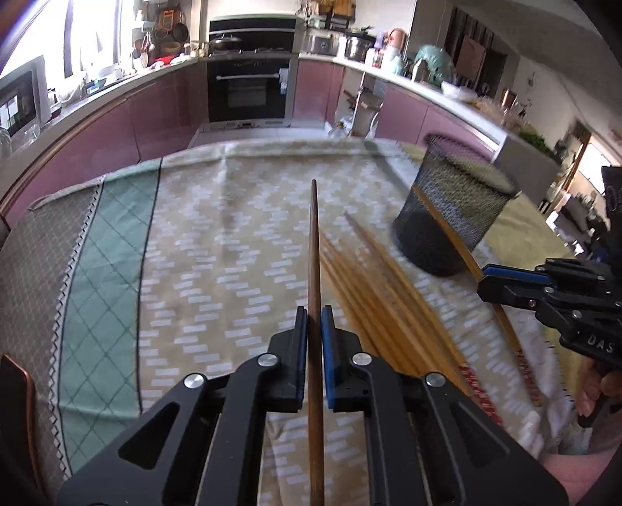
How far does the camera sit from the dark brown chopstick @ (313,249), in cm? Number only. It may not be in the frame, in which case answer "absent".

16.1

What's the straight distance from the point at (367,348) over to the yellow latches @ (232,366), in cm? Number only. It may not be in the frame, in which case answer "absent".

absent

